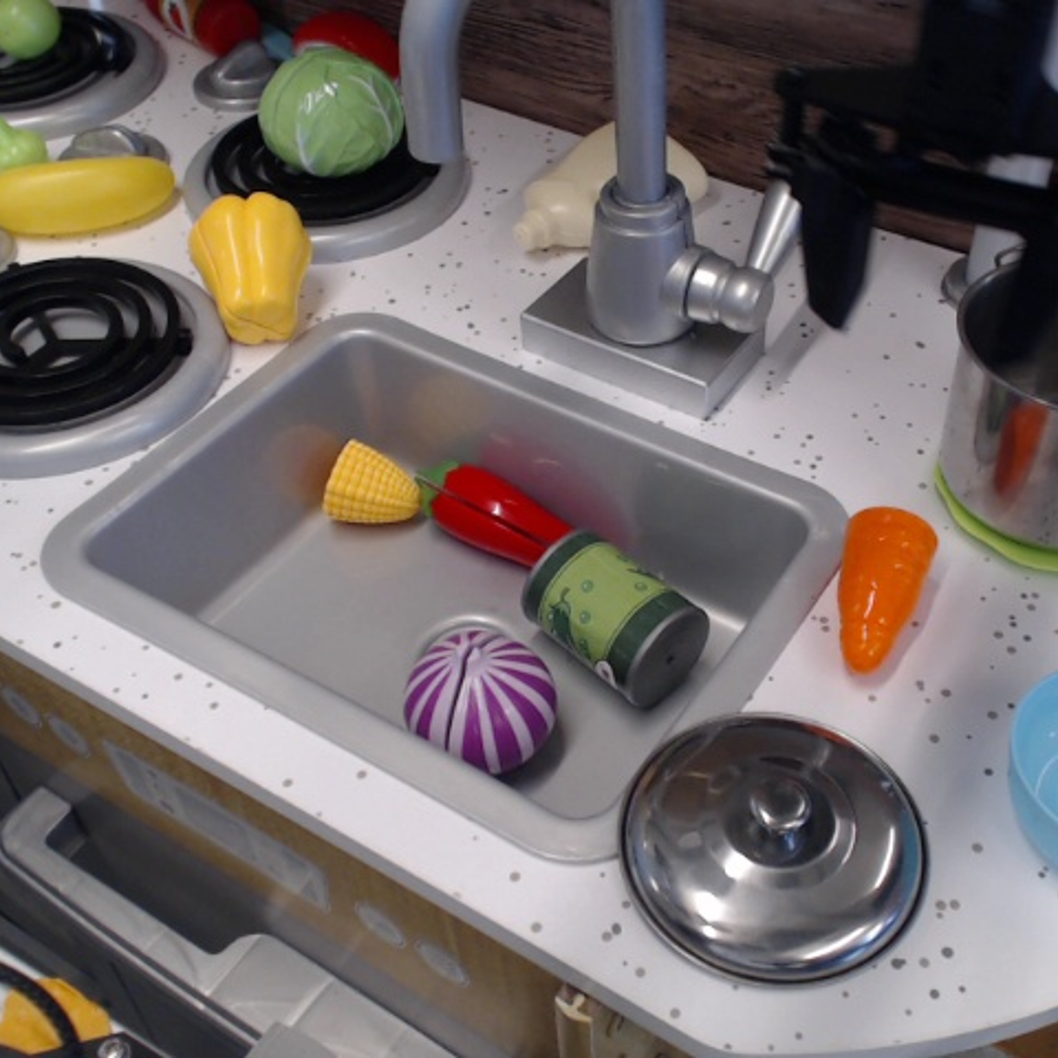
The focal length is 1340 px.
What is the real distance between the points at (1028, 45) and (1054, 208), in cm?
4.3
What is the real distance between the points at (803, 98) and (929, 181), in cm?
4.0
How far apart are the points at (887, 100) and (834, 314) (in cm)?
6.2
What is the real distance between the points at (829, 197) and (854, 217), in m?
0.01
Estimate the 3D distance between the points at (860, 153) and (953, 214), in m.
0.03
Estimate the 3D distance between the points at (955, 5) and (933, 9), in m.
0.005
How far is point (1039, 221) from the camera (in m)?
0.34
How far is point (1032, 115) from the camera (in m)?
0.34
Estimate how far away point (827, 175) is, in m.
0.35
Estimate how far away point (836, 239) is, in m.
0.37
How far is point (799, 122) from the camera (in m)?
0.36
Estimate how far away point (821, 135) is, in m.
0.36
